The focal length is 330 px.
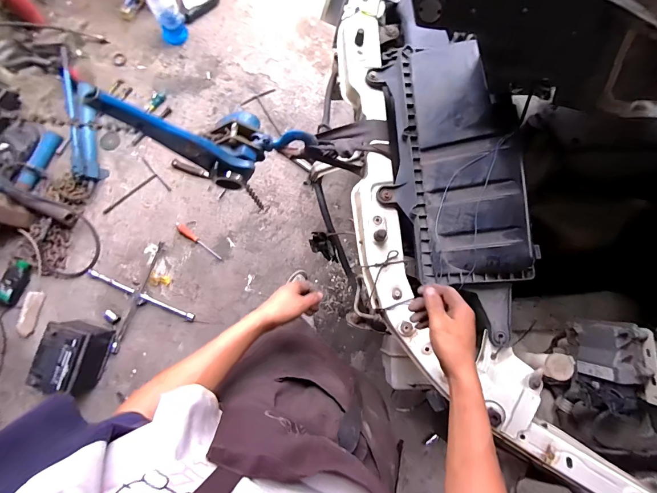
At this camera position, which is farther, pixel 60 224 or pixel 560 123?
pixel 60 224

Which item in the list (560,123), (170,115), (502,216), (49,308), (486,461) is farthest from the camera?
(170,115)

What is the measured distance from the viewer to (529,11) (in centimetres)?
42.6

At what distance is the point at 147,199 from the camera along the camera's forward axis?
1632 millimetres

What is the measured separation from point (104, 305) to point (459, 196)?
1654 mm

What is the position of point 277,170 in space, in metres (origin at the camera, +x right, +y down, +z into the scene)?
(-0.253, -0.377, 1.631)

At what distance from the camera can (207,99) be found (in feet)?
5.708

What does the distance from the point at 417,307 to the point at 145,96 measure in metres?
1.885

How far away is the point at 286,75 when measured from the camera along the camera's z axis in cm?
175.9

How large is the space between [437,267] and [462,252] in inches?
2.01

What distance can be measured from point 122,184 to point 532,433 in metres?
1.876

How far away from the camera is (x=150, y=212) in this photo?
162.4 centimetres

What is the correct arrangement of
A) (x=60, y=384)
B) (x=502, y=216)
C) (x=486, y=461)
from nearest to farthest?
(x=486, y=461) → (x=502, y=216) → (x=60, y=384)

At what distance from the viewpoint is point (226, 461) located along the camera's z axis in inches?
9.51

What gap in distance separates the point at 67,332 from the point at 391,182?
1387 mm

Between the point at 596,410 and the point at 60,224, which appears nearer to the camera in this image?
the point at 596,410

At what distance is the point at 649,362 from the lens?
0.549m

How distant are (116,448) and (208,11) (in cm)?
220.5

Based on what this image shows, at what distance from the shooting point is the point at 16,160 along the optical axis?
1.666 metres

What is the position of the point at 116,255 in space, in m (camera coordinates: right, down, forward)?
(-1.005, 0.045, 1.563)

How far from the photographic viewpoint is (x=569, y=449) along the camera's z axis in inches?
20.29

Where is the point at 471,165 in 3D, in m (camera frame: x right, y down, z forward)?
(0.257, -0.145, 0.592)
